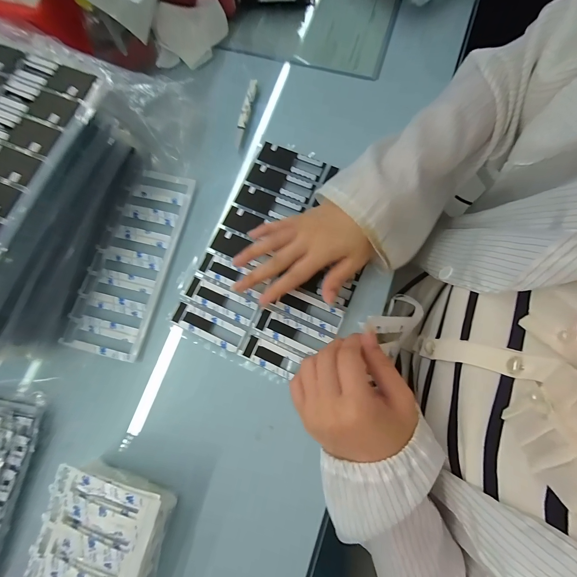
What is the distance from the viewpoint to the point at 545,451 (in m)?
0.16

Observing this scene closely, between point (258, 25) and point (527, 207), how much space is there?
447 millimetres

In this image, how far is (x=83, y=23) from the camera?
32.9 centimetres

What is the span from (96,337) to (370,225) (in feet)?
1.06

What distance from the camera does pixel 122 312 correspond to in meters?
0.31

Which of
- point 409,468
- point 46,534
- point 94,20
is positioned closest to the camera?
point 409,468

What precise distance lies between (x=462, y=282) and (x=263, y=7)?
46.9 centimetres

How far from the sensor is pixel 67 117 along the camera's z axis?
248mm

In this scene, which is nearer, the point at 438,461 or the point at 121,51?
the point at 438,461

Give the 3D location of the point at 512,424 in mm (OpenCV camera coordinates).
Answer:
(159, 96, 188)

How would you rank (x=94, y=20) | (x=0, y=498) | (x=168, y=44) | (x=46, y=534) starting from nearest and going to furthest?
1. (x=46, y=534)
2. (x=0, y=498)
3. (x=94, y=20)
4. (x=168, y=44)

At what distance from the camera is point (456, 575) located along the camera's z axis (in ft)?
0.71

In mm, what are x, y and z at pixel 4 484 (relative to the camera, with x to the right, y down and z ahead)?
(-285, 198, 267)

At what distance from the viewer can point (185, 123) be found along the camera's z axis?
33.5 cm

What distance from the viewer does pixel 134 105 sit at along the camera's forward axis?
27.9cm

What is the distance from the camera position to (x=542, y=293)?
0.20 m

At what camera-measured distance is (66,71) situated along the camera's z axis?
0.26m

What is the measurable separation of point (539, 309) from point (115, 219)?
44.1cm

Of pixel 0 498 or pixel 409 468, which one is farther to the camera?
pixel 0 498

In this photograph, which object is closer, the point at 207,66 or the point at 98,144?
the point at 98,144

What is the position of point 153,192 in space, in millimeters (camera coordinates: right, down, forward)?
(-172, -123, 337)

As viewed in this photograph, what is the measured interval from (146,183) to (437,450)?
41.3 centimetres

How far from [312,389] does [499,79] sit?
0.34 m
